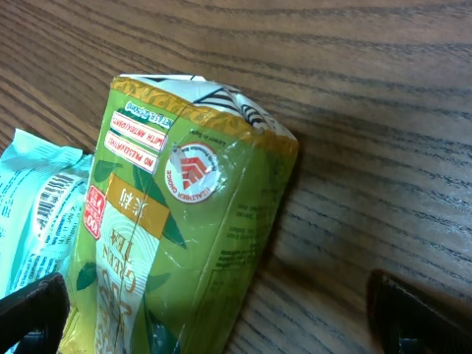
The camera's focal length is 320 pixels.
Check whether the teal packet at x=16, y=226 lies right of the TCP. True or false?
False.
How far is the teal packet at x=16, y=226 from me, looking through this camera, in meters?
Around 0.131 m.
